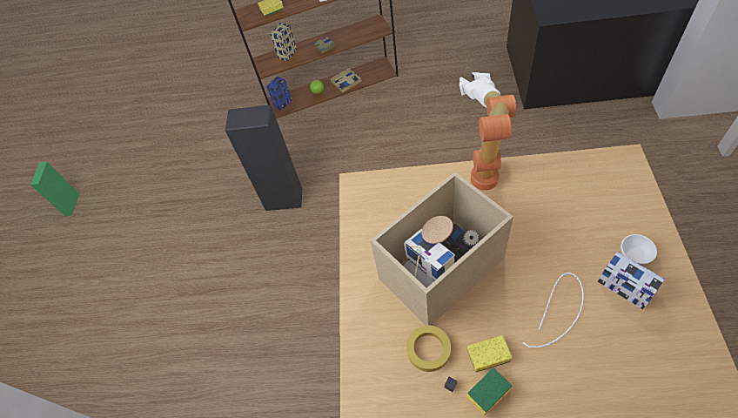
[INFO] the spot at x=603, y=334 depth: 4 feet
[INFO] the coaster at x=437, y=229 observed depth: 4 feet
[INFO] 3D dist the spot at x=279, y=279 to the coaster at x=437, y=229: 4 feet
